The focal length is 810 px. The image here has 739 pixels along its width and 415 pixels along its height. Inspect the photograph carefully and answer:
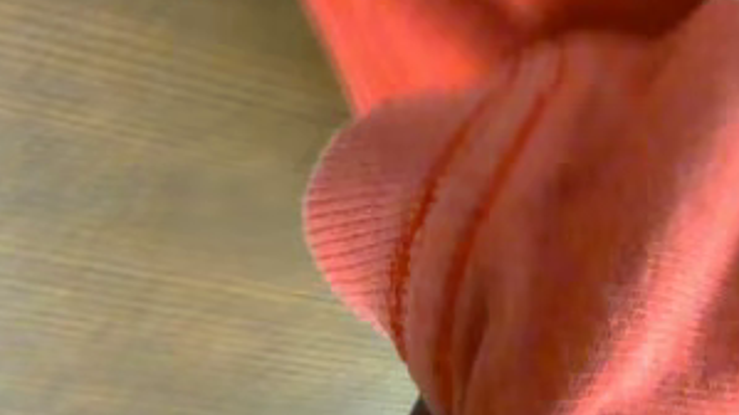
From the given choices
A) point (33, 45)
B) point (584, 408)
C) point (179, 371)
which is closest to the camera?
point (584, 408)

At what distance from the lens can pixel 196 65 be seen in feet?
0.558

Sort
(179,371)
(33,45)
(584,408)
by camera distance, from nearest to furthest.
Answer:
(584,408), (33,45), (179,371)

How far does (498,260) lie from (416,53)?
78mm

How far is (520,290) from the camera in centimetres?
8.6

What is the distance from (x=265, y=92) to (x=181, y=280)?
4.5 cm

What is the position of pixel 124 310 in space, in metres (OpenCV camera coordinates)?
(-0.051, 0.021, 0.183)

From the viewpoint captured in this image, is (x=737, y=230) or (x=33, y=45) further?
(x=33, y=45)

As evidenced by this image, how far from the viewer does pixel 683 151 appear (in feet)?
0.304

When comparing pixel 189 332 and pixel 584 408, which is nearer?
pixel 584 408

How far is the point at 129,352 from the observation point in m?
0.186

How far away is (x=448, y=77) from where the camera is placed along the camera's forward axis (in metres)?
0.156

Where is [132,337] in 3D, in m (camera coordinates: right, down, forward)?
(-0.050, 0.027, 0.185)

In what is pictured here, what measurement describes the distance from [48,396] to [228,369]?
3.7cm

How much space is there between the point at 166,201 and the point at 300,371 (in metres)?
0.049

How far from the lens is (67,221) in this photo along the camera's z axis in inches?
6.96

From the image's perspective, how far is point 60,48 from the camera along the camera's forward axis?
0.548 feet

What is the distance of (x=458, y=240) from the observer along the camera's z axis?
9.0 centimetres

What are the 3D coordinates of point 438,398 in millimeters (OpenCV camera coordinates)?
(8, 20, 85)

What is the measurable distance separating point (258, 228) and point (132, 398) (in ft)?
0.153

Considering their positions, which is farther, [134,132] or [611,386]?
[134,132]

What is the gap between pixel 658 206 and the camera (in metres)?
0.089

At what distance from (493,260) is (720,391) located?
31 mm
